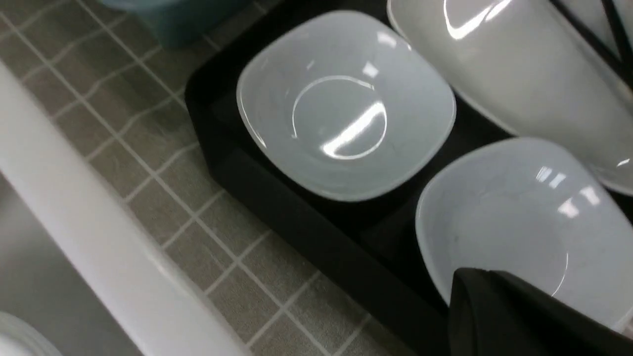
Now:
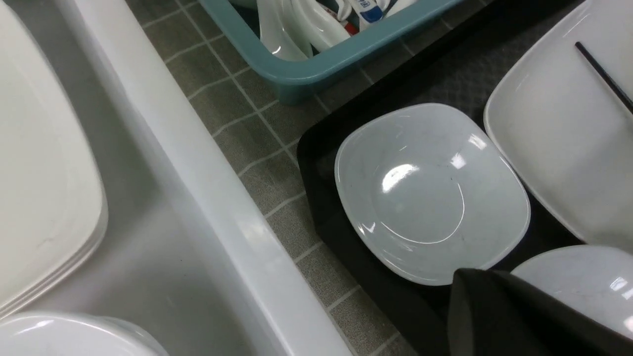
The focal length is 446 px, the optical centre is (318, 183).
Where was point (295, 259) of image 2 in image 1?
[197, 212]
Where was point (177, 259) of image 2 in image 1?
hidden
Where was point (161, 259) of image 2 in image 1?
[40, 237]
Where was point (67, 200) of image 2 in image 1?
out of view
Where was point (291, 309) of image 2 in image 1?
[105, 247]
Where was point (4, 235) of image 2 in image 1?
out of view
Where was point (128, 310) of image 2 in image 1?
[9, 299]
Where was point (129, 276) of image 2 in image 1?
[5, 261]
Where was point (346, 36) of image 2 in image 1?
out of view
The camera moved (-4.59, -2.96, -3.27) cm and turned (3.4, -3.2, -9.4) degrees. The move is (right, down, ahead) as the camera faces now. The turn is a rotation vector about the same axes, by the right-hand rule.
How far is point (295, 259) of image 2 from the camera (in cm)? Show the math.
Same point in image 1: (197, 212)
Lens distortion: small
With the camera's turn undone = (197, 212) rotated by (-3.4, 3.2, 9.4) degrees = (218, 220)
Shift in x = 218 - 295 = -77 px
Pixels from centre = 218 - 318 = -100 px
Depth = (focal length * move right - pixels from centre * move ahead) / shift = (446 * (-4.59) - (-100) * (-3.27)) / (-77) = (-2047.14 - 327) / (-77) = -2374.14 / (-77) = 30.8 cm
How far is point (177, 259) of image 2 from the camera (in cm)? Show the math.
Same point in image 1: hidden, so can't triangulate
Depth by eye ~ 30.1 cm
